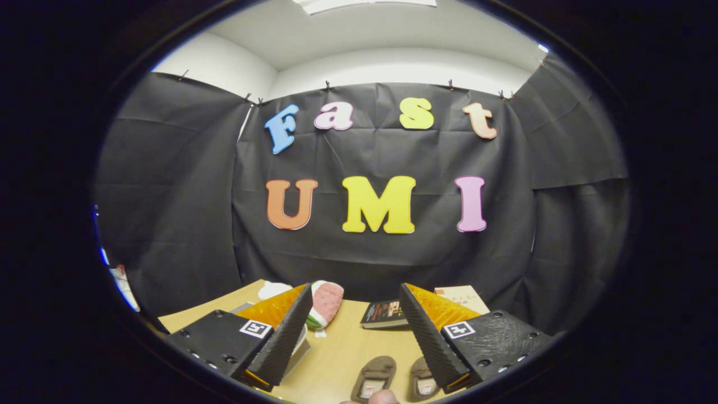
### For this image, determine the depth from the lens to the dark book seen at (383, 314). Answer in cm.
53.2 cm.

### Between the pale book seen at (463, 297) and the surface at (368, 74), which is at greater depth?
The surface at (368, 74).

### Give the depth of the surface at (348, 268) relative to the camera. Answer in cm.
85.1 cm.

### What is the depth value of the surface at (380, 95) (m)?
0.872 m.

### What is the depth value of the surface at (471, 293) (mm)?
506 mm.

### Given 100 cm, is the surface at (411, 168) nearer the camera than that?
Yes.

